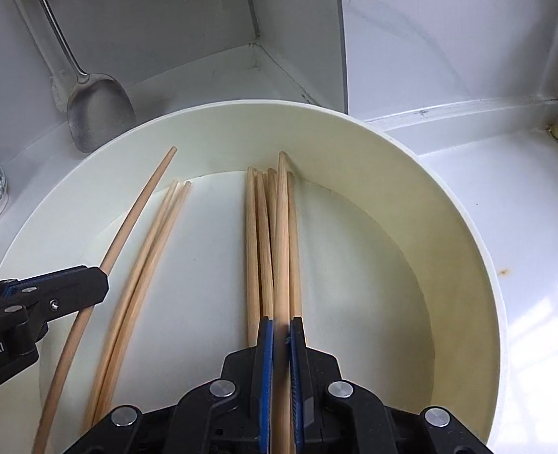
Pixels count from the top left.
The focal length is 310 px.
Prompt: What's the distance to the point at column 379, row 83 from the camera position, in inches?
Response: About 8.0in from the camera.

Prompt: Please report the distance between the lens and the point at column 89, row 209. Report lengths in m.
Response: Roughly 0.211m from the viewpoint.

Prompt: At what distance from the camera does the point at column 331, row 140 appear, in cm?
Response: Estimated at 18.2cm.

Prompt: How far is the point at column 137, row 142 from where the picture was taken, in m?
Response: The depth is 0.206m.

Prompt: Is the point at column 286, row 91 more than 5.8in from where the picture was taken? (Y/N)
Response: Y

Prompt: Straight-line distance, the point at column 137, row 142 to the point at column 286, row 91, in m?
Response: It comes to 0.181m.

